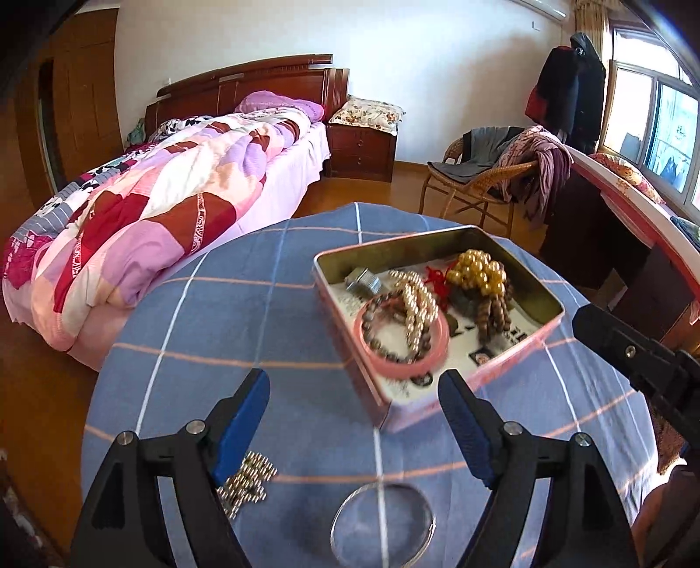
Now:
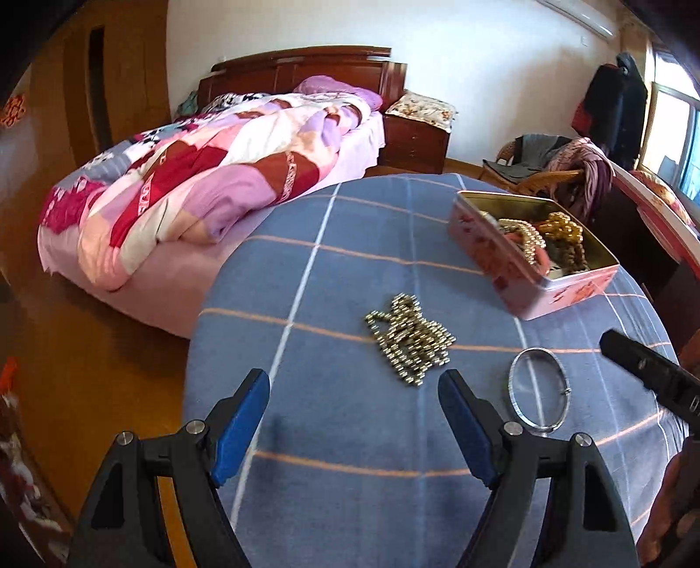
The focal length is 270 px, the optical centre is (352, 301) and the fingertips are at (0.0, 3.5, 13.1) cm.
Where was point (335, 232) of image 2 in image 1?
[182, 332]
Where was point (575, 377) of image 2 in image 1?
[453, 503]
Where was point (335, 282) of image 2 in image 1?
[171, 403]
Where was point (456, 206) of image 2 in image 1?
[313, 276]
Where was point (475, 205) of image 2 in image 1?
[338, 272]
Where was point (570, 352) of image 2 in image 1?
[455, 467]
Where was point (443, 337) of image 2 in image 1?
[259, 472]
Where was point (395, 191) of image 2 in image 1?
[261, 255]
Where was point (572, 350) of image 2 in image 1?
[458, 464]
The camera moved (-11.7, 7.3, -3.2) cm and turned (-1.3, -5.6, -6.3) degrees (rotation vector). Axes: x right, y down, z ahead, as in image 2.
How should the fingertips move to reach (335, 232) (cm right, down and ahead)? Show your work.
Match in image 1: (182, 332)
Lens distortion: too large to triangulate
Estimated depth: about 25.0 cm
Right of the camera = (x - centre x) * depth / focal length = (335 - 352) * 25.0 / 270 = -1.6 cm
Down from the camera = (y - centre y) * depth / focal length = (232 - 301) * 25.0 / 270 = -6.4 cm
Offset = (right, down, depth) - fingertips = (-1.6, -6.4, 25.0) - (0.0, 3.5, 13.1) = (-1.6, -9.9, 11.9) cm
Between the fingers? no
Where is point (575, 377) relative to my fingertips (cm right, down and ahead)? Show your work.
Match in image 1: (453, 503)
Lens distortion: too large to triangulate
Estimated depth: about 15.7 cm
Right of the camera: about 18.1 cm
Down from the camera: about 6.2 cm
Offset = (right, down, depth) - fingertips = (18.1, 6.2, 15.7) - (0.0, 3.5, 13.1) = (18.1, 2.7, 2.6) cm
Between the fingers? no
